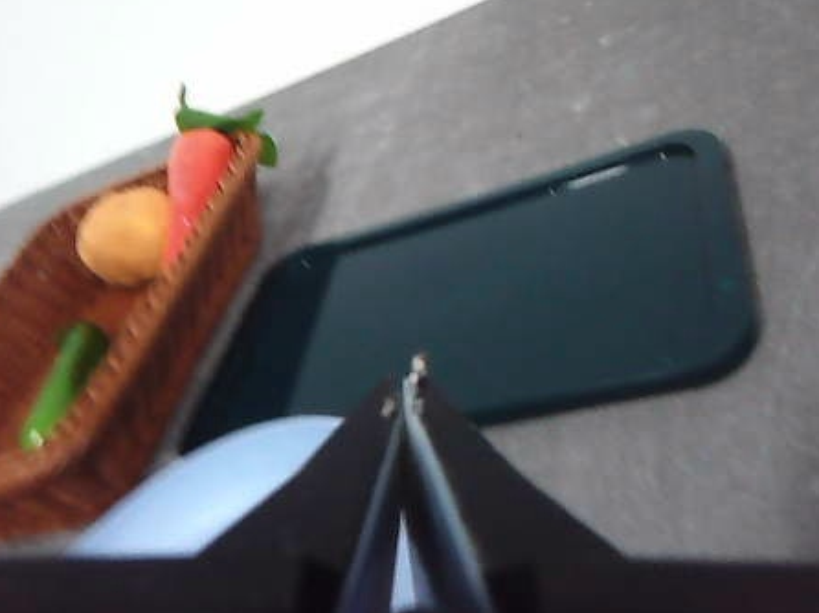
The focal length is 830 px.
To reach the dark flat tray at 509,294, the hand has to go right.
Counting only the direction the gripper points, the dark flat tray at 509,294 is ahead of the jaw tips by 0.227 metres.
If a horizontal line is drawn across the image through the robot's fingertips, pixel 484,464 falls below it.
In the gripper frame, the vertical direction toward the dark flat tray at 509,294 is down.
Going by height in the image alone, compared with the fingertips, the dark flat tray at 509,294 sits higher.
